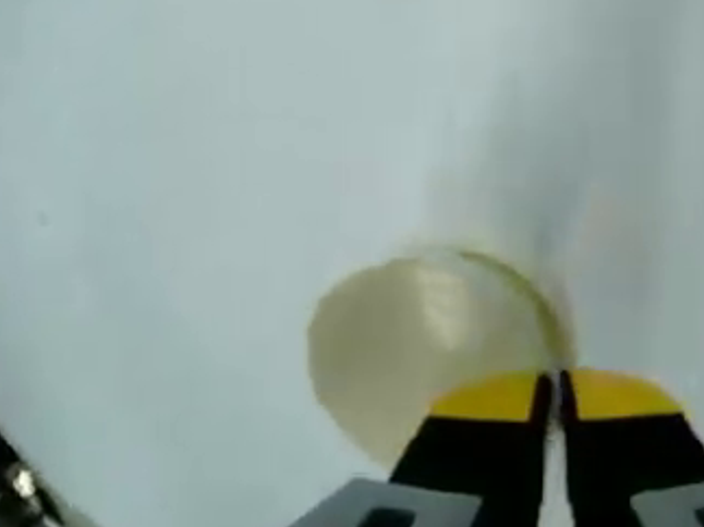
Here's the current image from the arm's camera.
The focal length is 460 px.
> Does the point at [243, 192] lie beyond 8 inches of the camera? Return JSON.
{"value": true}
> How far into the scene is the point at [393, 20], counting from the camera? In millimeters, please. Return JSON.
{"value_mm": 213}
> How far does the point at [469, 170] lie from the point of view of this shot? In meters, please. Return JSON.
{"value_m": 0.218}
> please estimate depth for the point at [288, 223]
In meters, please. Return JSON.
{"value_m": 0.267}
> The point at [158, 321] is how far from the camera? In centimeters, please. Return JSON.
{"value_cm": 34.3}
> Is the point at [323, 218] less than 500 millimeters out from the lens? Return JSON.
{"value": true}
